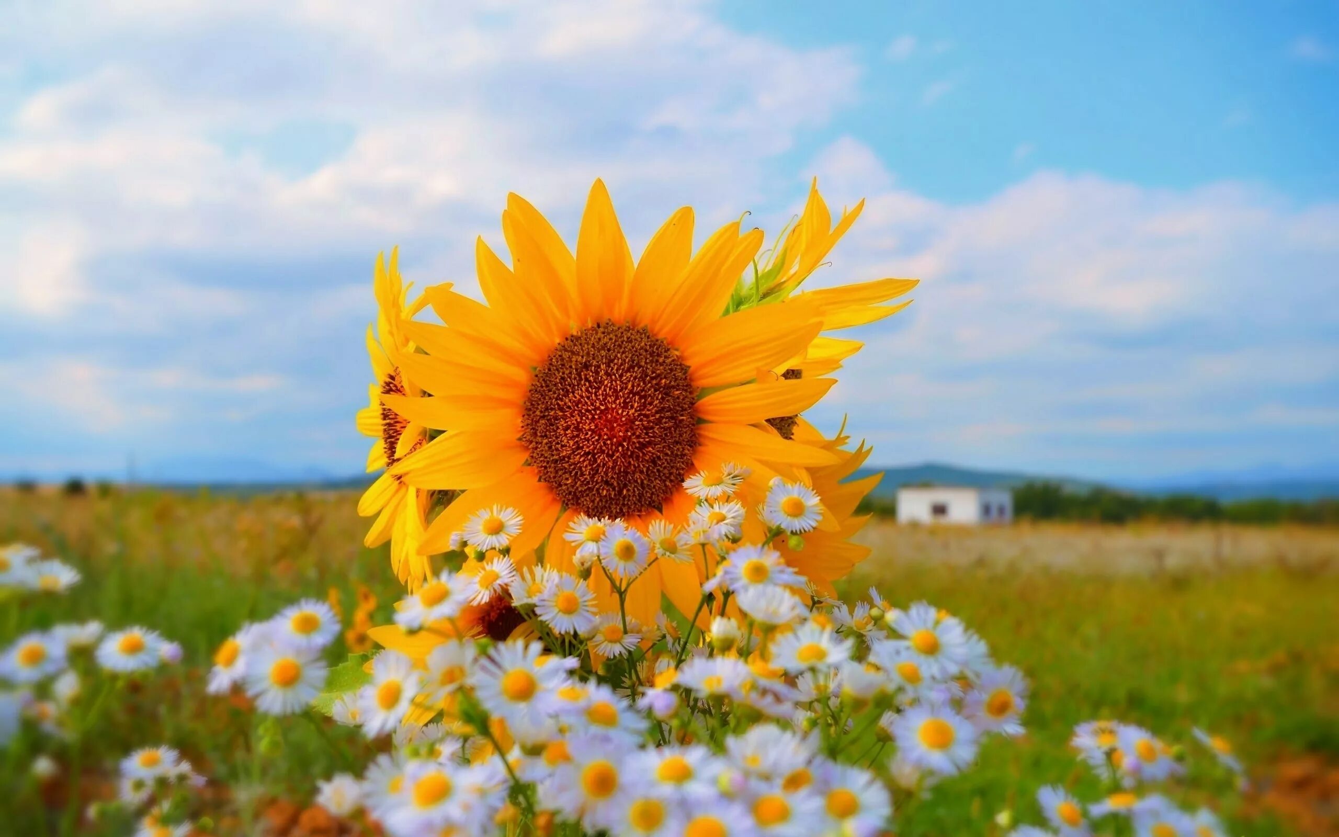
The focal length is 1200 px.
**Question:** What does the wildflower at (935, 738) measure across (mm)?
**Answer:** 20 millimeters.

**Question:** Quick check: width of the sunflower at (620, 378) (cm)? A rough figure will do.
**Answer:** 15 centimeters.

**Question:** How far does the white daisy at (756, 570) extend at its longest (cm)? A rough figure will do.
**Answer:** 3 centimeters.

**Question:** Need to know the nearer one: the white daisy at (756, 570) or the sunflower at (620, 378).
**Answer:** The white daisy.

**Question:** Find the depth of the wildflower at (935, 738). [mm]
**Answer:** 279 millimeters.

